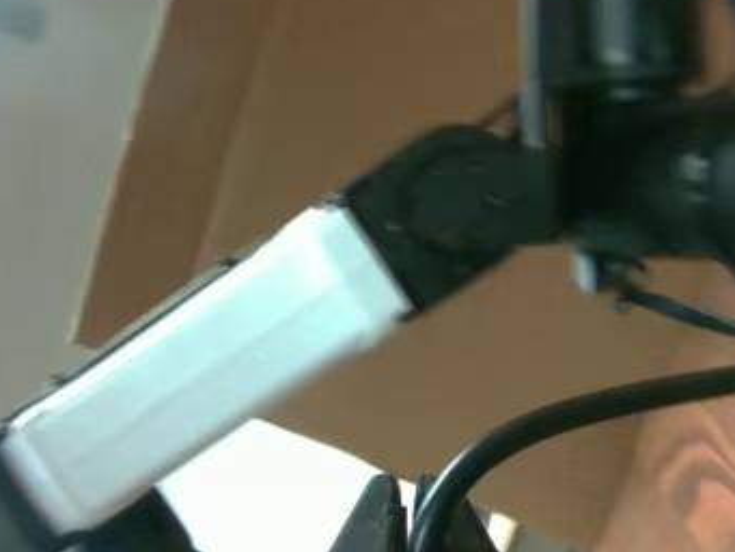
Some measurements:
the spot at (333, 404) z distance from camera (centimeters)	89.6
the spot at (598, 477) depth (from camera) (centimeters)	84.6
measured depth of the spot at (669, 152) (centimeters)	22.8
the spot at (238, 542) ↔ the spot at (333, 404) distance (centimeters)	169.4
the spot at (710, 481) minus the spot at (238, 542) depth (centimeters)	-177.5
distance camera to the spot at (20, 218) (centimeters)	247.9
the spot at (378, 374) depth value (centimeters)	87.9
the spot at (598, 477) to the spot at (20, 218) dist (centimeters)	224.2
